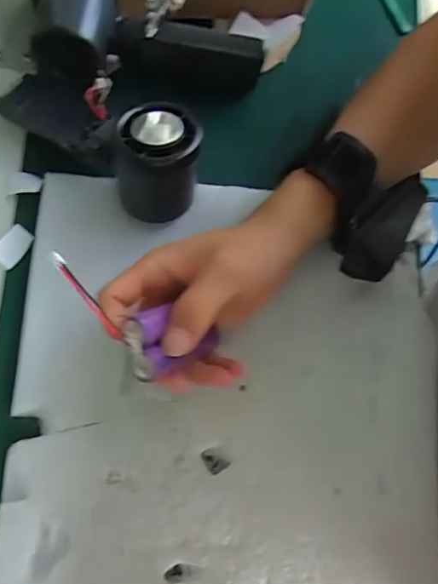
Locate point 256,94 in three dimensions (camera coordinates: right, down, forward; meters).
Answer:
(0.022, -0.144, 0.410)

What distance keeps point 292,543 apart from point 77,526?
13.6cm

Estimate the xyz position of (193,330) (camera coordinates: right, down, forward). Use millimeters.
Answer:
(-16, 24, 255)

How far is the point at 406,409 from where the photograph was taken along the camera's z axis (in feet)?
1.092

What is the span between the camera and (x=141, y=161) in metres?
0.299

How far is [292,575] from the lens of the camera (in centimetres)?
28.6

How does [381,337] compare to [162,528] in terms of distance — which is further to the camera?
[381,337]

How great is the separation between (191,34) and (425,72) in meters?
0.153

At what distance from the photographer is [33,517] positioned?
268 millimetres

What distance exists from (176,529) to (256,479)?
61mm

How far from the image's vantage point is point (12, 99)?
0.362m

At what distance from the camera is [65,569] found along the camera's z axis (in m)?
0.263

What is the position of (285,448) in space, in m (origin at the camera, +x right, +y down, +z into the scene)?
(0.040, 0.107, 0.311)

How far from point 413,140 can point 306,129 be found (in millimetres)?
108

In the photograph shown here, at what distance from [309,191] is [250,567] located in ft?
0.765

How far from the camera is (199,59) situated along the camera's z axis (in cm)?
37.4

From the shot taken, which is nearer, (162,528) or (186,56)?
(162,528)

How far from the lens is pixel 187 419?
30.8 centimetres

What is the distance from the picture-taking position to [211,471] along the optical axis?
1.006ft

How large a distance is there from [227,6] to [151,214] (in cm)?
18.3
